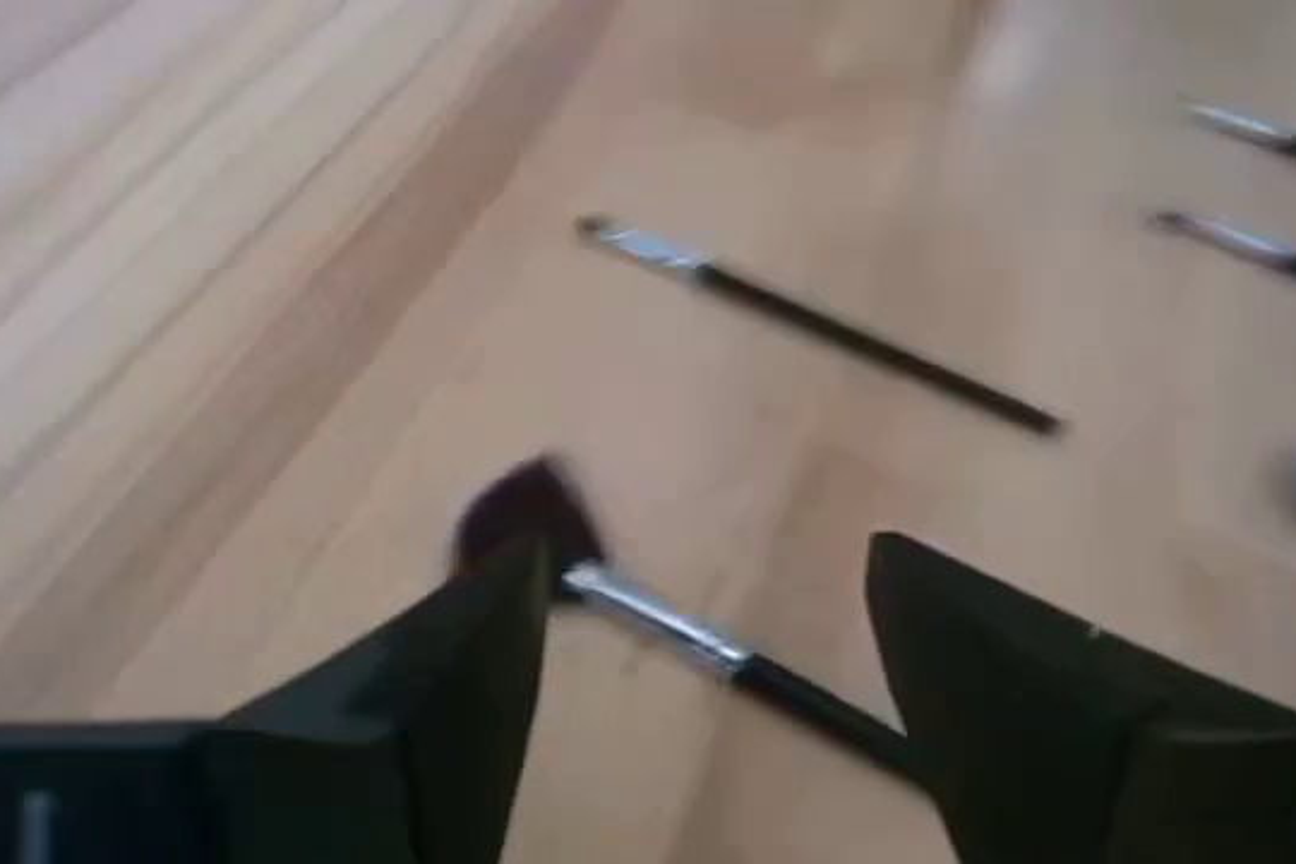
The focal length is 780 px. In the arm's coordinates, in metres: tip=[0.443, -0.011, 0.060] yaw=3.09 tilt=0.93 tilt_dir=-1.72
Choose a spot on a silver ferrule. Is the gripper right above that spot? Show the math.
Silver ferrule: at (603, 589)
Spot straight below the gripper: (657, 694)
Gap right in the picture ≈ -0.012 m
Gap up in the picture ≈ 0.021 m
Picture right, in the arm's axes = (cos(yaw), sin(yaw)) = (cos(3.09), sin(3.09)) = (-0.999, 0.052)
Picture up, in the arm's axes = (-sin(yaw), cos(yaw)) = (-0.052, -0.999)
Move = gap right × picture right + gap up × picture up = -0.012 × (-0.999, 0.052) + 0.021 × (-0.052, -0.999) = (0.011, -0.022) m
New position = tip + move = (0.443, -0.011) + (0.011, -0.022) = (0.454, -0.033) m
Length of the move = √(0.011² + (-0.022)²) = 0.025 m
Lined up (within 0.02 m)? 0.025 ≥ 0.02, so no
